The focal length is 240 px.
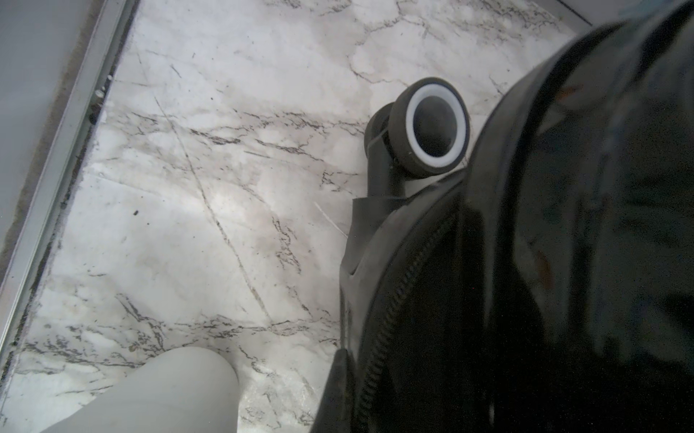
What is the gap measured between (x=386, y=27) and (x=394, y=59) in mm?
23

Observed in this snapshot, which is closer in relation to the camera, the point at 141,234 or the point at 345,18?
the point at 141,234

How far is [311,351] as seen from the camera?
0.590 feet

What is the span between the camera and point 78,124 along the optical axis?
14.3 cm

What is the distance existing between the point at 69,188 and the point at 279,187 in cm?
12.0

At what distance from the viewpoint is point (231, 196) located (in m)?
0.164

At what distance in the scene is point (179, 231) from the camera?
15.7cm

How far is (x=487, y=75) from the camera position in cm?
20.9

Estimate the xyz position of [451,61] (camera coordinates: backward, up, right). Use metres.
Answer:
(-0.201, 0.123, 0.085)

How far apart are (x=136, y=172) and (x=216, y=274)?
0.077 meters

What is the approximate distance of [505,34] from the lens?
0.213 m

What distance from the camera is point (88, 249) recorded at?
14.6 centimetres

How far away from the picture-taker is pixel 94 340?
148 mm

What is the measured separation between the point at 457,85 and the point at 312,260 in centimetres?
17.9

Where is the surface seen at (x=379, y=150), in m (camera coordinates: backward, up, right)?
(-0.149, 0.040, 0.019)

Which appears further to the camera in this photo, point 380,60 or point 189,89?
point 380,60

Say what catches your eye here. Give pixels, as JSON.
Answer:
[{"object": "black zipper track", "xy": [398, 300]}]

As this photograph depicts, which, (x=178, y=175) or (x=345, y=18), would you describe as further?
(x=345, y=18)
